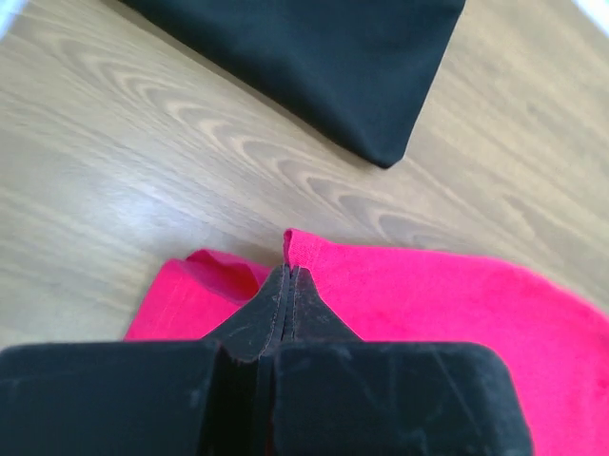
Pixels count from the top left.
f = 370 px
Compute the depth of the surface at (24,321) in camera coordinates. 19.9 centimetres
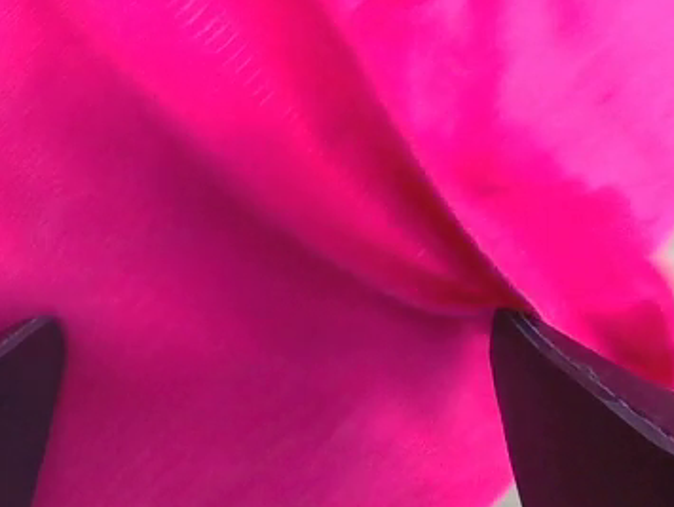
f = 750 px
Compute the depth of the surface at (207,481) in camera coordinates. 16.1 centimetres
